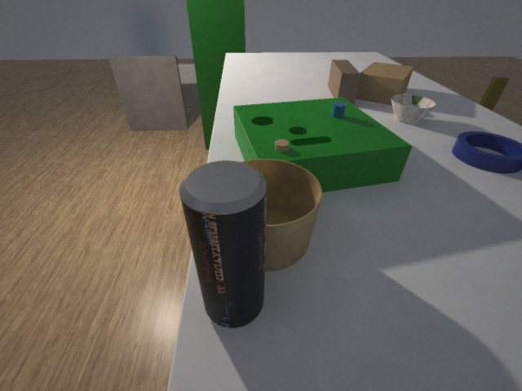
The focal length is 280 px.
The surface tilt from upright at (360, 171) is 0°.
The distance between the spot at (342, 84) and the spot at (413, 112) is 6.7 in.
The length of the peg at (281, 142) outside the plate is 0.3 in.
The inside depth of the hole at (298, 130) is 0.4 in.
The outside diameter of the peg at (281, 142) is 0.7 in.
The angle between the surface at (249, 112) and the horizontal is 0°.
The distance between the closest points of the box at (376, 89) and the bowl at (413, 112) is 1.6 in.
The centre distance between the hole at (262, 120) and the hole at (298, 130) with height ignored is 2.5 in.
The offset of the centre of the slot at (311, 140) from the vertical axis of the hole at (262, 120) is 3.7 in.
